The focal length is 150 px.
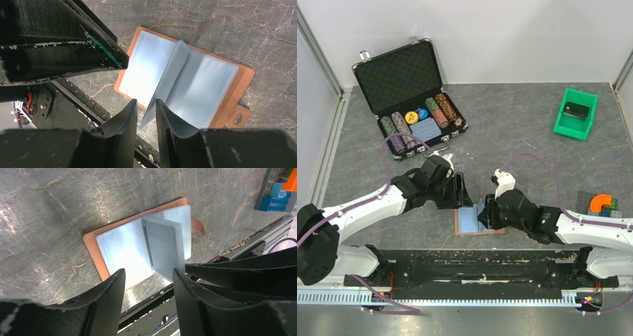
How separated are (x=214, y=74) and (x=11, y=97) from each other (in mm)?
389

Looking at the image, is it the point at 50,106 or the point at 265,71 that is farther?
the point at 50,106

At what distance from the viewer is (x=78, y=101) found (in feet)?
0.995

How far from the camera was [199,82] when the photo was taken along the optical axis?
7.27 inches

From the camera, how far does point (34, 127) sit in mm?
353

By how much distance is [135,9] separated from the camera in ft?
0.732

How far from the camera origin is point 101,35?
107 millimetres

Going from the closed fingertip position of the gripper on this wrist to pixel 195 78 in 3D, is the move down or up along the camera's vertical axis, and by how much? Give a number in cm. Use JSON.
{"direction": "up", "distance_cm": 2.5}

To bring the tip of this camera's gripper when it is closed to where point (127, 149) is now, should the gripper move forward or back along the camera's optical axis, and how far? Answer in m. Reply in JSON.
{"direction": "back", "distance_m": 0.062}

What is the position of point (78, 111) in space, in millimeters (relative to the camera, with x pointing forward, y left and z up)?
(288, 133, -52)

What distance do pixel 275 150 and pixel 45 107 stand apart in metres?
0.381

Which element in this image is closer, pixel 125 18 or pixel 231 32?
pixel 231 32

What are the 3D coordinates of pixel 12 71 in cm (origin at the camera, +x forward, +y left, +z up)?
(8.8, 7.9, 0.8)

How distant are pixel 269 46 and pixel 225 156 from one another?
175 mm

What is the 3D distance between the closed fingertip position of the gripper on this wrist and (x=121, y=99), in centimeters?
10.1

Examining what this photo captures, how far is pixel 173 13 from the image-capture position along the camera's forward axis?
0.650 feet

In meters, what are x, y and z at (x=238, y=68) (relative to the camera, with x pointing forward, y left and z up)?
(0.163, -0.098, 0.018)

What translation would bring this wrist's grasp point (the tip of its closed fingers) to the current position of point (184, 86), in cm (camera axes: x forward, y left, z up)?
(4.1, -4.7, 1.5)

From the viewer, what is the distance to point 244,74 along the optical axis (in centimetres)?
16.1

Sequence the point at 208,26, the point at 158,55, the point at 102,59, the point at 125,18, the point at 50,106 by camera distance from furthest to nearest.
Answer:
the point at 50,106 → the point at 125,18 → the point at 158,55 → the point at 208,26 → the point at 102,59

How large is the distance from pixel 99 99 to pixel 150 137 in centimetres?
11.0

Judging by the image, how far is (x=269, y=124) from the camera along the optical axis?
0.517 ft

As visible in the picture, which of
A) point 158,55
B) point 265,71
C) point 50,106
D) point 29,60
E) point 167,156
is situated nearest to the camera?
point 167,156

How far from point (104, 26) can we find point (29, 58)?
83mm

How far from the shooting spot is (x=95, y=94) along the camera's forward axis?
0.267m

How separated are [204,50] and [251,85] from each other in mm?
65

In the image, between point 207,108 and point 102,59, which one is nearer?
point 102,59
